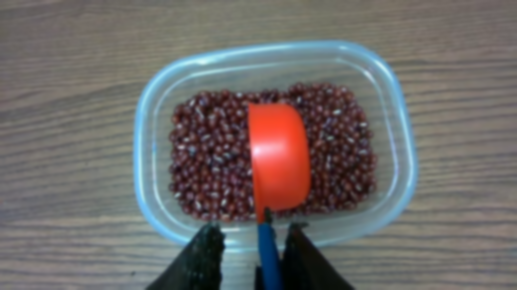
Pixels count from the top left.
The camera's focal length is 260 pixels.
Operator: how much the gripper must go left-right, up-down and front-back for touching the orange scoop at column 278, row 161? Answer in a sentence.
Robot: I'd say 0.4 inches right, 0.4 inches up and 1.6 inches forward.
